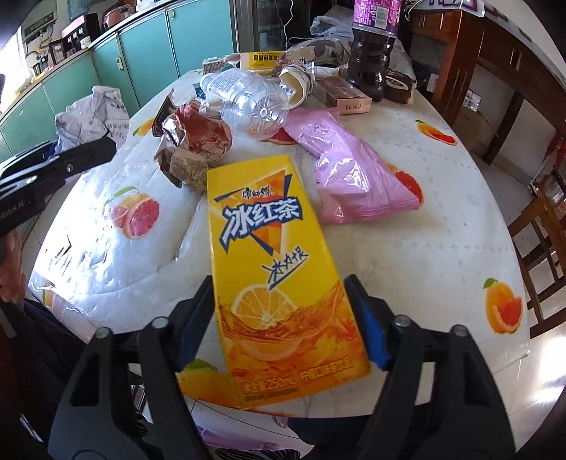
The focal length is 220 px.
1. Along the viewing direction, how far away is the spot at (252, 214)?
109 mm.
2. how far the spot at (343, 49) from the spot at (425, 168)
613 mm.
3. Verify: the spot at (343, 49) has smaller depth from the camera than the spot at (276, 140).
No.
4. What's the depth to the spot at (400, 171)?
185 mm.
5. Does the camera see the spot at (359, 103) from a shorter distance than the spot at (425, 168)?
No.
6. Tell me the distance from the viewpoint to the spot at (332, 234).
146 mm.
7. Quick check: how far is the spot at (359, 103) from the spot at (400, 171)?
117 mm.
